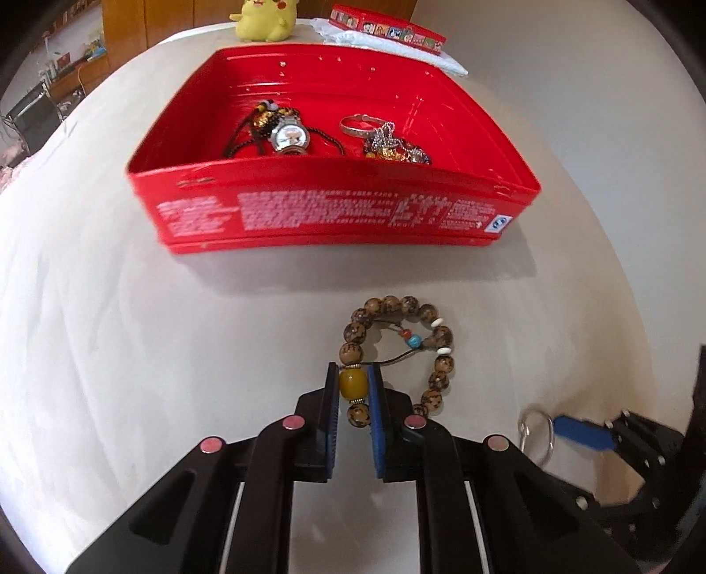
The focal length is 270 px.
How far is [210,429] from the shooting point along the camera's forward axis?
0.109 m

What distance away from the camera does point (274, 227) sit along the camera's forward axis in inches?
5.50

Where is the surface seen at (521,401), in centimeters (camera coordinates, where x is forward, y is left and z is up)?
(14.8, -11.3, -6.8)

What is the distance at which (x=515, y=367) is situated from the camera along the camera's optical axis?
0.515 feet

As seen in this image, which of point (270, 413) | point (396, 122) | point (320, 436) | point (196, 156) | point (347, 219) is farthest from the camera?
point (396, 122)

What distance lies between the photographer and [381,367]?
0.464 ft

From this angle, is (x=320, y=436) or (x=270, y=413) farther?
(x=270, y=413)

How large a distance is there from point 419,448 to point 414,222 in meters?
0.125

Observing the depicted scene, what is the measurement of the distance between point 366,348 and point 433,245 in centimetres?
8.9

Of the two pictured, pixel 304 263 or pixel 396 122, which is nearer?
pixel 304 263

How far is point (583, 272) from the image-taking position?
22.6cm

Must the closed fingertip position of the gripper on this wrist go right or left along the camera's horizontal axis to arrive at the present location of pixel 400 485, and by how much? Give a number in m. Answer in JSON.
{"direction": "right", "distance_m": 0.025}

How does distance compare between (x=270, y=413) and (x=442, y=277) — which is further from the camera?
(x=442, y=277)

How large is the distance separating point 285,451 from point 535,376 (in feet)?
0.579

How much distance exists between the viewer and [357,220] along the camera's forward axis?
0.146 metres

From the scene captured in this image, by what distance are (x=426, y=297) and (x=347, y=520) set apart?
0.136 meters

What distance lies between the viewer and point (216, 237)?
136mm

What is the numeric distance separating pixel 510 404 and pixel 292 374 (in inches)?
5.40

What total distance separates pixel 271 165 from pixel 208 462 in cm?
11.1

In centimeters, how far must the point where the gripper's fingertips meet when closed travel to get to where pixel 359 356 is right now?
0.8

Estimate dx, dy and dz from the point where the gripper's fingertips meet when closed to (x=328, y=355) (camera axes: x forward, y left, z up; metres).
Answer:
(0.007, 0.013, 0.006)

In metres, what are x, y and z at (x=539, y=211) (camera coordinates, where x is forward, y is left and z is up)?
(0.244, -0.213, 0.102)

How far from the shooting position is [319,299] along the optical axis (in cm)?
15.0

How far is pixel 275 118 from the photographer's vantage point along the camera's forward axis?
185 mm

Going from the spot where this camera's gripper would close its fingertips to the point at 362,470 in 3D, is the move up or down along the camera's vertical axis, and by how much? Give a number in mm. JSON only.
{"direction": "down", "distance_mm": 50}

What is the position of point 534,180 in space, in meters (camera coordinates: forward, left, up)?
(0.144, -0.126, 0.083)

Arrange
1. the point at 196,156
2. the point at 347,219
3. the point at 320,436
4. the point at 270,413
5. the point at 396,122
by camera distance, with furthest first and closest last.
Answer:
the point at 396,122 → the point at 196,156 → the point at 347,219 → the point at 270,413 → the point at 320,436
